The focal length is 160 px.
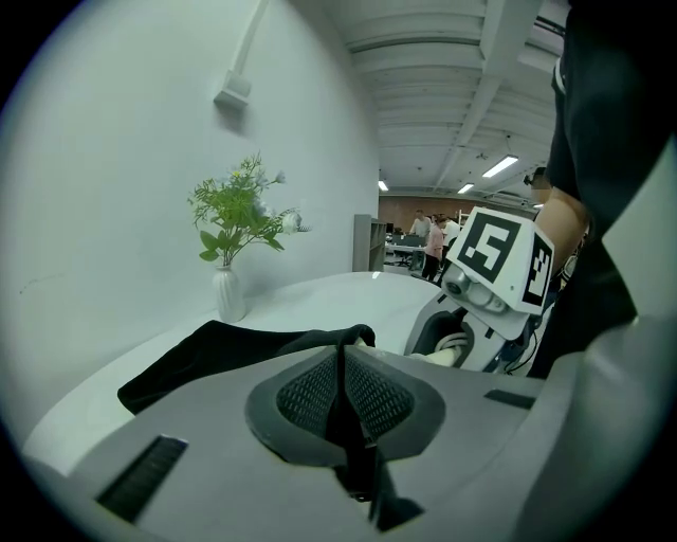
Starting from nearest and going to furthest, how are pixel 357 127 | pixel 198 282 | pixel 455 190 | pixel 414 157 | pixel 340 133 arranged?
1. pixel 198 282
2. pixel 340 133
3. pixel 357 127
4. pixel 414 157
5. pixel 455 190

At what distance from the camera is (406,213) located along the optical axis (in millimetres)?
4571

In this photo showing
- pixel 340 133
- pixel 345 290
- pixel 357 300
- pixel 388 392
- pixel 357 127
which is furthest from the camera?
pixel 357 127

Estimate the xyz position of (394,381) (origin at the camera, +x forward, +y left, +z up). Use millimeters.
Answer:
(63, -26, -52)

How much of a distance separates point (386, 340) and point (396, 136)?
3359 millimetres

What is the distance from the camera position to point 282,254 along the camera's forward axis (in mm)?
576

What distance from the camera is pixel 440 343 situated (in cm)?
15.8

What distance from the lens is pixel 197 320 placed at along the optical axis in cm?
29.9

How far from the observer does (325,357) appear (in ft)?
0.296

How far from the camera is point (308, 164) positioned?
0.625 meters

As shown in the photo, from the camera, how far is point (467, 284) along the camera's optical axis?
13.0 cm

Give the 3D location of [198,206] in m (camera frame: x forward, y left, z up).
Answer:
(0.173, 0.195, 0.088)

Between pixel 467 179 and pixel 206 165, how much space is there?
543.2cm

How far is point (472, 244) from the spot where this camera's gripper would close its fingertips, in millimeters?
143

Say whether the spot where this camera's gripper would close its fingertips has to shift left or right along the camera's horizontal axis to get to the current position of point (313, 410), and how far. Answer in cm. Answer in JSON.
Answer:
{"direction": "left", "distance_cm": 2.2}

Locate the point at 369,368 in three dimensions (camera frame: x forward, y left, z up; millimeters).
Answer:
(78, -17, -54)

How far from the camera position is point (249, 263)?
0.444 metres

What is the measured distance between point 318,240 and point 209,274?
1.760 feet

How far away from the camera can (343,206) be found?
1.019 metres

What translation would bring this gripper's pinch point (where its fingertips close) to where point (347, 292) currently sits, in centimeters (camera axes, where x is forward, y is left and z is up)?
(39.3, -2.2, -1.9)

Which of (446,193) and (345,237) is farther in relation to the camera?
(446,193)

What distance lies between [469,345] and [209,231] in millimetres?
429

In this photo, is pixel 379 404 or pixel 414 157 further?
pixel 414 157

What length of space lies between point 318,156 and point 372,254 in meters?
1.110

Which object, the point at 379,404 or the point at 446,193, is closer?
the point at 379,404

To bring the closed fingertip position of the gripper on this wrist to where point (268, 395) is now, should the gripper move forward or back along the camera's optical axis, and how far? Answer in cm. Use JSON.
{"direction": "back", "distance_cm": 5.8}

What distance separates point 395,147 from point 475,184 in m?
2.975
